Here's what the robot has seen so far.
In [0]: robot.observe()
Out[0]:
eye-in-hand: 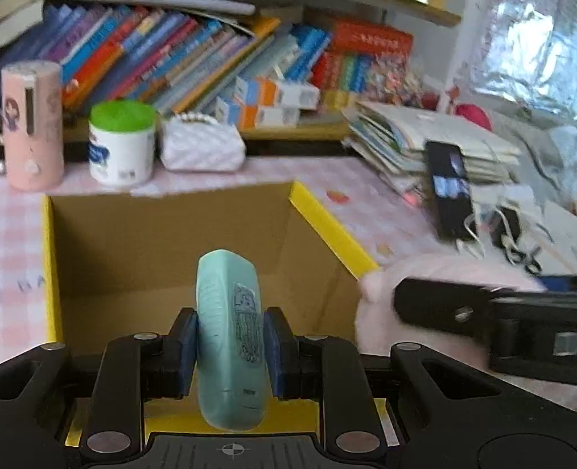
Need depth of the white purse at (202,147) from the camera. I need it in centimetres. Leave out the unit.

60.4

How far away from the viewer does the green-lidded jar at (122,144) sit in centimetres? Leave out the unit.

51.2

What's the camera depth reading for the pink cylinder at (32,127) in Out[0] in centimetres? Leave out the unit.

44.4

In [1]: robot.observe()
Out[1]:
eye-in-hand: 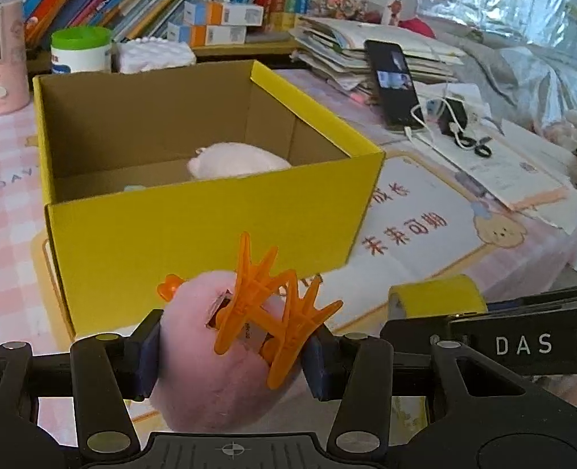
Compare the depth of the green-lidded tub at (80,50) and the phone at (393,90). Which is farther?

phone

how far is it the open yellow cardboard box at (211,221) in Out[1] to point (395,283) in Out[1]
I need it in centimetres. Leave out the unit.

19.8

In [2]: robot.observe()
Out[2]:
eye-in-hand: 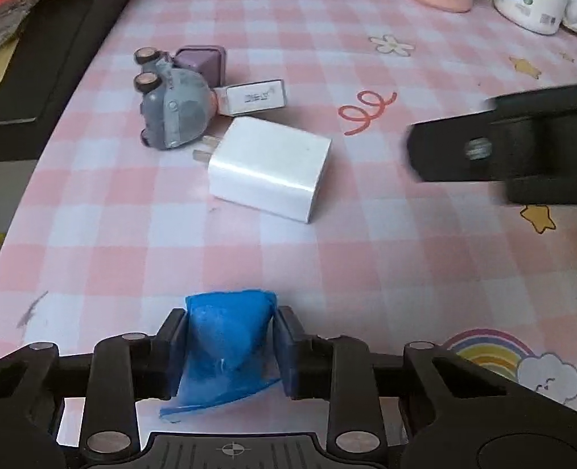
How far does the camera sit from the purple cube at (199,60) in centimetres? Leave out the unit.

22.9

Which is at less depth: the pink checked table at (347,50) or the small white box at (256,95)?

small white box

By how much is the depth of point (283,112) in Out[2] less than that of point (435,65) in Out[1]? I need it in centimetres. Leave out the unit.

47.3

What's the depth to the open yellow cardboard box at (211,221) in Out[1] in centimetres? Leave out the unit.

26.3

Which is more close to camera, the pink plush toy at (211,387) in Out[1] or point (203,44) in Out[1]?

pink plush toy at (211,387) in Out[1]

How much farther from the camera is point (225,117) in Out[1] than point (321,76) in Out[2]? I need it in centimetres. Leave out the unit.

17.4

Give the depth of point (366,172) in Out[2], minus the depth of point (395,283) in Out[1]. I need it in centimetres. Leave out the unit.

-15.4

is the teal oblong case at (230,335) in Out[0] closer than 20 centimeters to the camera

yes

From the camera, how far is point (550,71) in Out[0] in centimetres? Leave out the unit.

152.5

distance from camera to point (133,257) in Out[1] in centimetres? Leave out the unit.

24.9

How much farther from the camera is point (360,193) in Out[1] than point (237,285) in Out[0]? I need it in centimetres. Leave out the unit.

18.1

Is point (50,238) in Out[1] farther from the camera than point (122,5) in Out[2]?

no

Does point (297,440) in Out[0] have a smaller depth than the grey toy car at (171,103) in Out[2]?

yes

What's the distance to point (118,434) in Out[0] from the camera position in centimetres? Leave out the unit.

6.0

